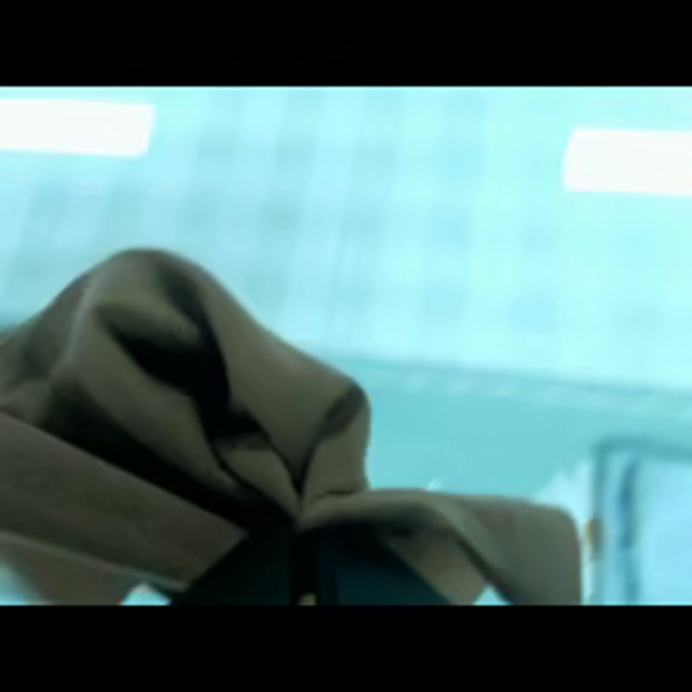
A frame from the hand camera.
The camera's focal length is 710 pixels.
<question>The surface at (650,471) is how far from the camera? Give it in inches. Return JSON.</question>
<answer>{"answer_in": 21.2}</answer>
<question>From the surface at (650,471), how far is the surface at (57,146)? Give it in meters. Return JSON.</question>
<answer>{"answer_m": 0.629}</answer>
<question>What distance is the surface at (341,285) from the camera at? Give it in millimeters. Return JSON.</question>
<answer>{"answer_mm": 634}</answer>
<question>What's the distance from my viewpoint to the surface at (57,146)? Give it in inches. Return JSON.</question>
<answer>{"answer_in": 28.6}</answer>
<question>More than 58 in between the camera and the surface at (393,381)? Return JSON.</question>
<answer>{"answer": false}</answer>
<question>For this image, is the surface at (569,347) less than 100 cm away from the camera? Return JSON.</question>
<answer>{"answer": true}</answer>
